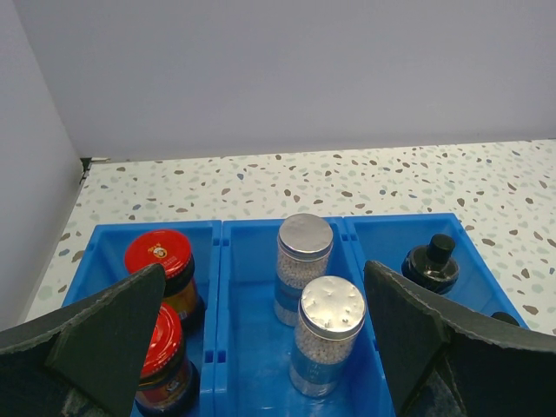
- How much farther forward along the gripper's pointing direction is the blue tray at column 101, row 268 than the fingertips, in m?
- Around 0.132 m forward.
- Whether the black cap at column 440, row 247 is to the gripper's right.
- Yep
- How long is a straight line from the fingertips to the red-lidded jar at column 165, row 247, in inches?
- Close to 9.2 in.
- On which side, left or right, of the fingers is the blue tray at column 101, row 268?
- Left!
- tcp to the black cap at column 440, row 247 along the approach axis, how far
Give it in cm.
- 12.7 cm forward.
